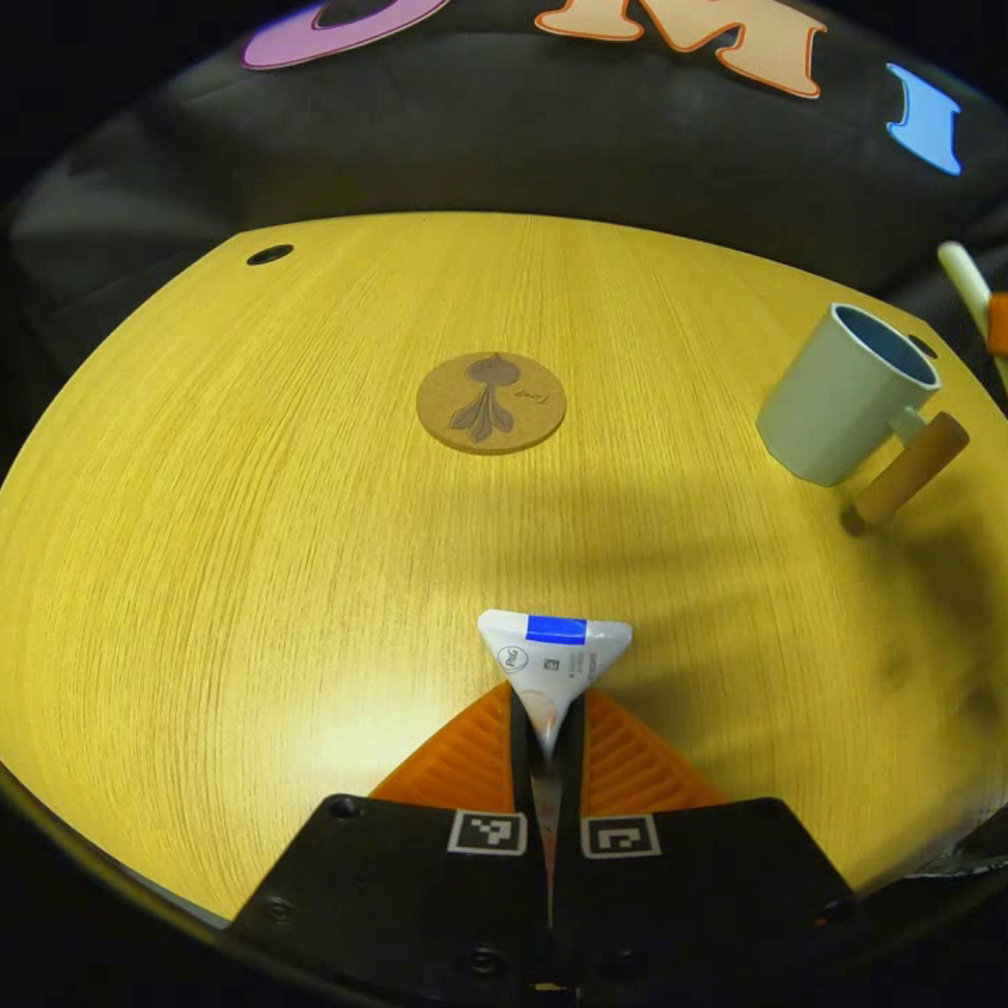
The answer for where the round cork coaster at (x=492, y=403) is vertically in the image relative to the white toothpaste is up.
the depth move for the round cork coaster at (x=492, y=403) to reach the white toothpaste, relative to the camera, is closer
